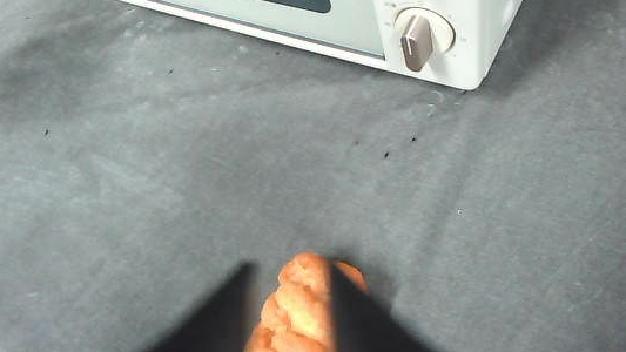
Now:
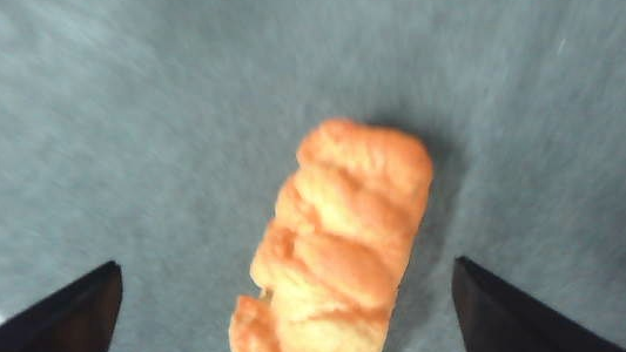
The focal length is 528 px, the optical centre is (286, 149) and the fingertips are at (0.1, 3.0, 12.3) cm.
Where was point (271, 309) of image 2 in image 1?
out of view
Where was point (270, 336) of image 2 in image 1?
out of view
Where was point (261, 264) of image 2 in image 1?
out of view
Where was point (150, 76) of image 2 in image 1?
[180, 217]
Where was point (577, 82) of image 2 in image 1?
[469, 236]
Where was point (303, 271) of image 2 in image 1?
out of view
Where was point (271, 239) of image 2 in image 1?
[256, 335]
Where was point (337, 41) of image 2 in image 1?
[312, 199]
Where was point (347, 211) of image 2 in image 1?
[308, 316]
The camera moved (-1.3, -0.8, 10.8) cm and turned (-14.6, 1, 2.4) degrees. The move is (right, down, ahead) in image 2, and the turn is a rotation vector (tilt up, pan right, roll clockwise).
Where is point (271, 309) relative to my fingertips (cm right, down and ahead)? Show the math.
In image 1: out of view, so can't triangulate
Depth ≈ 19.9 cm
Right of the camera = (x - centre x) * depth / focal length = (271 - 286) * 19.9 / 528 = -0.6 cm
Down from the camera = (y - centre y) * depth / focal length = (309 - 149) * 19.9 / 528 = 6.0 cm
Offset = (right, down, depth) - fingertips = (-0.6, 6.0, 19.9) - (0.1, 3.0, 12.3) = (-0.7, 3.0, 7.6) cm
Would closing now pinch that exact spot? no
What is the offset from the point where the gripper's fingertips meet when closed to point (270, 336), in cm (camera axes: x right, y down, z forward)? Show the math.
In image 1: out of view, so can't triangulate
Depth ≈ 19.4 cm
Right of the camera = (x - centre x) * depth / focal length = (270 - 286) * 19.4 / 528 = -0.6 cm
Down from the camera = (y - centre y) * depth / focal length = (336 - 149) * 19.4 / 528 = 6.9 cm
Offset = (right, down, depth) - fingertips = (-0.6, 6.9, 19.4) - (0.1, 3.0, 12.3) = (-0.7, 3.9, 7.1) cm
Would closing now pinch that exact spot? no
